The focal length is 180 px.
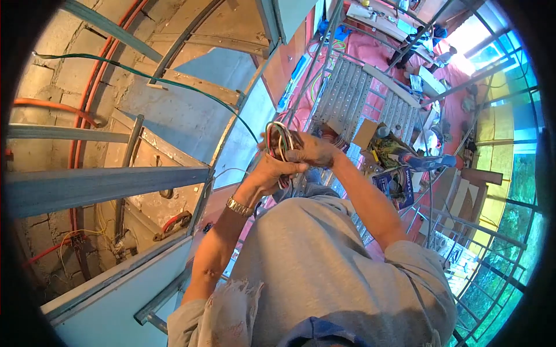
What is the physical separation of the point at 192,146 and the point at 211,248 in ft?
4.735

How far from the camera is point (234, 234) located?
38.6 centimetres

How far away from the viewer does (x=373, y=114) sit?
13.391 ft

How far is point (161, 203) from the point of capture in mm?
589

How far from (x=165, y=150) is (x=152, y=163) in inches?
3.79

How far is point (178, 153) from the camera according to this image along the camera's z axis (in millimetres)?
567

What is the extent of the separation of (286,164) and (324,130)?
117.7 centimetres

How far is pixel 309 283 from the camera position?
0.686 ft

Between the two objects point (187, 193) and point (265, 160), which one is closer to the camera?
point (265, 160)

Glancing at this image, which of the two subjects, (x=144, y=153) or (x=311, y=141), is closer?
(x=311, y=141)

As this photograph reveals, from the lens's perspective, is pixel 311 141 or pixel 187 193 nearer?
pixel 311 141

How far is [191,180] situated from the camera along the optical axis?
0.454 metres

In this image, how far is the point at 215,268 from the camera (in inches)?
14.20

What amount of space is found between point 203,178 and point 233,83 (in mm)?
1440

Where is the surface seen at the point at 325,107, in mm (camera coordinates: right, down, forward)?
(419, -584, 1487)

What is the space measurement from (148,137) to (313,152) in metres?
0.668

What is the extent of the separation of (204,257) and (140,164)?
55.4cm

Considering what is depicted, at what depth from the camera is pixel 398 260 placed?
0.768ft

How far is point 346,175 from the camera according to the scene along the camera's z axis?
38.9 cm

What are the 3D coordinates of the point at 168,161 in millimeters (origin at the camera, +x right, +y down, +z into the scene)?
(-421, -42, 584)

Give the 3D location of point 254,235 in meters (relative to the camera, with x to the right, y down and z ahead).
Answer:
(-0.054, 0.138, 0.366)
